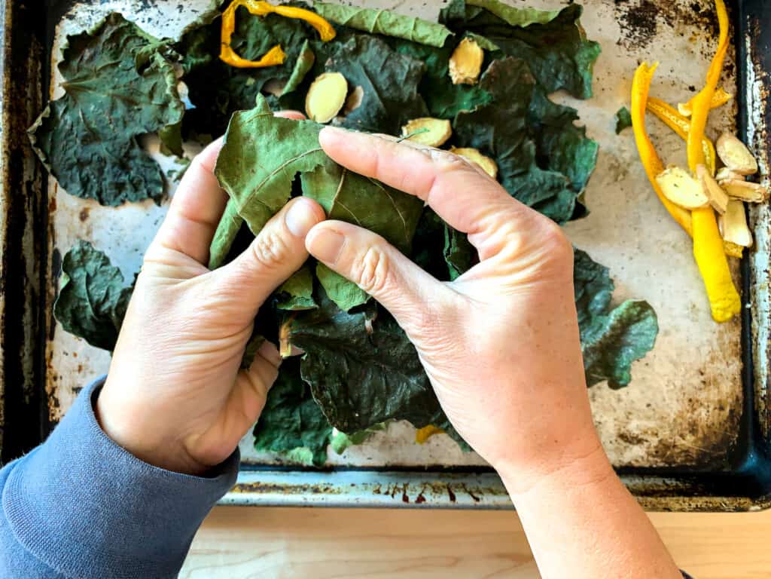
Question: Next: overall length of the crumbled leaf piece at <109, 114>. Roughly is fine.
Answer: About 9 centimeters.

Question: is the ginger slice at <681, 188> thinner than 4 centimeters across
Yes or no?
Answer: Yes.

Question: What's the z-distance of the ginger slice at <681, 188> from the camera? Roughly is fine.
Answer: About 40 centimeters.

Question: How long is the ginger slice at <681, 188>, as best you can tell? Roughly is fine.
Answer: About 3 centimeters.

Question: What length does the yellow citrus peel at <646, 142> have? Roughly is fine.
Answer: About 9 centimeters.

